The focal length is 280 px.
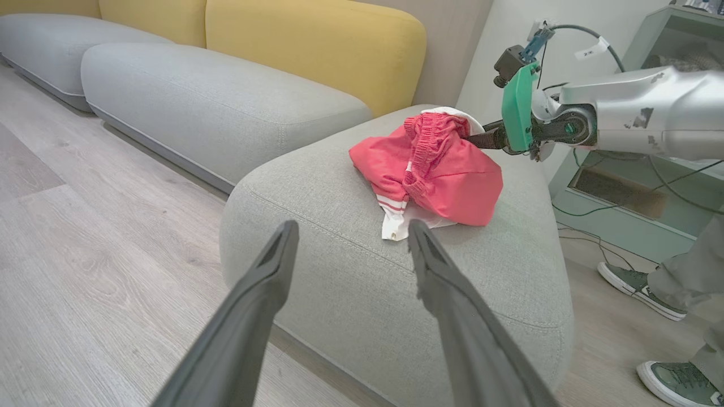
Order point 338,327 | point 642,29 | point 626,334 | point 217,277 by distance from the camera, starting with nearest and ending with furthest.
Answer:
point 338,327, point 217,277, point 626,334, point 642,29

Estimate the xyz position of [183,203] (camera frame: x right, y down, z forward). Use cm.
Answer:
(-56.1, 3.1, 87.5)

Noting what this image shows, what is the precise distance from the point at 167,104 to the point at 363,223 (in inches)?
33.36

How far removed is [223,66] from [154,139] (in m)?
0.367

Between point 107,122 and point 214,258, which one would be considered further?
point 107,122

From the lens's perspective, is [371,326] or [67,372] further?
[67,372]

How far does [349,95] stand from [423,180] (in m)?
0.827

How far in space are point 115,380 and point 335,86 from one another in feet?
3.735

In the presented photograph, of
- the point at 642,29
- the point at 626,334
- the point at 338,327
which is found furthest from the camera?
the point at 642,29

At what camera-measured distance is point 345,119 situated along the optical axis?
0.933 metres

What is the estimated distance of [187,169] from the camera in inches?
37.70

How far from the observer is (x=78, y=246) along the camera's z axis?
660mm

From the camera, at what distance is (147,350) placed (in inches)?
19.85

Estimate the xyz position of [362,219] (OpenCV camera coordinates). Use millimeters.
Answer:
(4, 36, 396)

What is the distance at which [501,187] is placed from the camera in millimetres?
388

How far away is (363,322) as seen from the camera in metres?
0.375

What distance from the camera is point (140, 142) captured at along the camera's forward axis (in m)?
1.057

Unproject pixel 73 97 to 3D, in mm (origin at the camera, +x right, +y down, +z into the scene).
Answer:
(-1288, -435, 1182)

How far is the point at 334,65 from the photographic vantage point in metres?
1.179

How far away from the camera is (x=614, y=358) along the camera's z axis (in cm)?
68.2

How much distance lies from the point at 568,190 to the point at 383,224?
4.050 ft

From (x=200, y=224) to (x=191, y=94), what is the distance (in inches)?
15.47

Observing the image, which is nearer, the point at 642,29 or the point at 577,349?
the point at 577,349
